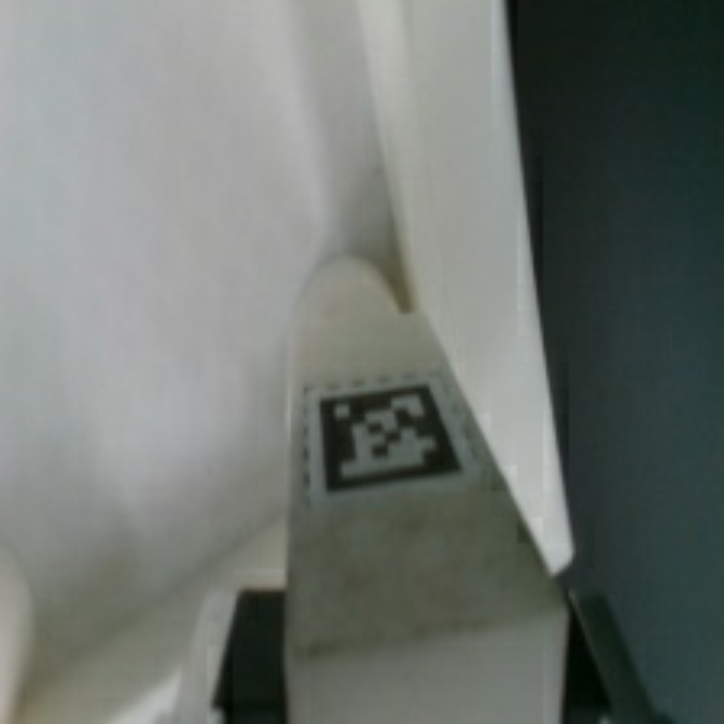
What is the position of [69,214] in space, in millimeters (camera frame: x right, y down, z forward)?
(-77, -21, 132)

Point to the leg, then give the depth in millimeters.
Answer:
(470, 214), 120 millimeters

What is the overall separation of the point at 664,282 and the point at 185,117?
14.5 centimetres

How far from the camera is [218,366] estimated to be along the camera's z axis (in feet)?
0.47

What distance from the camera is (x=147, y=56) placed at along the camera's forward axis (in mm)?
127

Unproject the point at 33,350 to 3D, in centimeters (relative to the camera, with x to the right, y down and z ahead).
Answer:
(-8.9, -0.1, 13.7)

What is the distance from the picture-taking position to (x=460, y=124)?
11.5cm

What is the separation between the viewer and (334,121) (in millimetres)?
136

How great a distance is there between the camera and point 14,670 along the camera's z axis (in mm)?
144

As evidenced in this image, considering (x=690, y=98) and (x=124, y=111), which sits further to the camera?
(x=690, y=98)

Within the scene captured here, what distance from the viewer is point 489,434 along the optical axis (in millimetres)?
131

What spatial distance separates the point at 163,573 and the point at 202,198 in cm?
6.5

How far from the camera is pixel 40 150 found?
12.8 cm

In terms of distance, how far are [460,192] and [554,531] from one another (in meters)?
0.06

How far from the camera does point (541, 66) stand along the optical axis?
0.14 meters

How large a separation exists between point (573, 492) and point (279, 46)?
0.12m
